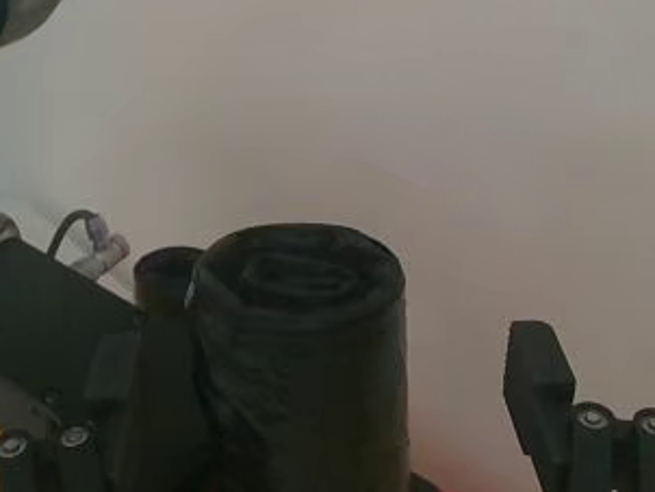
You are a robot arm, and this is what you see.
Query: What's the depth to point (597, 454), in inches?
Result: That's 5.8 inches.
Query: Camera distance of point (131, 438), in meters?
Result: It's about 0.147 meters away.
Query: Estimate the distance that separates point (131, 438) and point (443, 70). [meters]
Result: ~0.284 meters
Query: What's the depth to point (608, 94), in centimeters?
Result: It's 33.6 centimeters away.
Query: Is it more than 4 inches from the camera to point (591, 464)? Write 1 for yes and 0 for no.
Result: 1
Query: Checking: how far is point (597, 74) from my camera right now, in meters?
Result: Its depth is about 0.337 meters.
